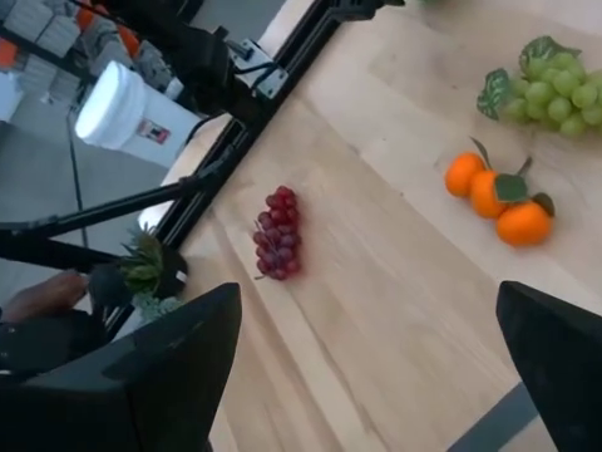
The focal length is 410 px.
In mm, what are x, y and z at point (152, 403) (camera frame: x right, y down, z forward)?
(-24, 28, 66)

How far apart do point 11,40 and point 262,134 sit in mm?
2145

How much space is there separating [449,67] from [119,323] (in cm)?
73.8

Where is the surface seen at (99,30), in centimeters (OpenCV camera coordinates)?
(-119.0, -115.9, 248.2)

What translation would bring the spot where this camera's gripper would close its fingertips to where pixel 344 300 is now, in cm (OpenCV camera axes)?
(3.3, 6.8, 36.6)

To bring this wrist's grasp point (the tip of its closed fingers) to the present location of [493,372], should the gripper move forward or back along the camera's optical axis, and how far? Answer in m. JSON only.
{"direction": "forward", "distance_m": 0.234}

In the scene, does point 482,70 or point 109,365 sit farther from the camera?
point 482,70

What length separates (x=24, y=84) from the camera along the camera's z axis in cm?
229.1

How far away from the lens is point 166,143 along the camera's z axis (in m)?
2.379

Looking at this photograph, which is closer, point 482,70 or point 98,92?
point 482,70

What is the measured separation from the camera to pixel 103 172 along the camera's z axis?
11.128 ft

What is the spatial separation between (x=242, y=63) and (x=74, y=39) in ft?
6.645

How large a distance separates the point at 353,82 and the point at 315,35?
12.6cm

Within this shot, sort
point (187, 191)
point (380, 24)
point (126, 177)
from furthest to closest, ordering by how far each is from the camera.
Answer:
point (126, 177), point (187, 191), point (380, 24)

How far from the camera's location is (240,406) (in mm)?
539

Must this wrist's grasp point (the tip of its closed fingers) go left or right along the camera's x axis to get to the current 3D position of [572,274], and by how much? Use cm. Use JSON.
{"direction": "right", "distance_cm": 20.9}

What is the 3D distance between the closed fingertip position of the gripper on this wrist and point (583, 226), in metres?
0.311

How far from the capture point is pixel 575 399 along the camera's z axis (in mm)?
73

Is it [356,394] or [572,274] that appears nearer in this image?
[572,274]

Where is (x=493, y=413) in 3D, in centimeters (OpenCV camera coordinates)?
(16.5, 16.1, 33.3)

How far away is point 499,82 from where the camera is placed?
1.210ft

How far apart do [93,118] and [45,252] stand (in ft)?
5.701

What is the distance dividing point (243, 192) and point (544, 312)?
61.0 centimetres

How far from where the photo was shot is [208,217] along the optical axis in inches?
28.41

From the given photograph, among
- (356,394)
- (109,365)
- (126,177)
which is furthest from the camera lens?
(126,177)

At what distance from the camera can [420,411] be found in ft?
1.235

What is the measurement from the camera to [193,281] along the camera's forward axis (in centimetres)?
69.6
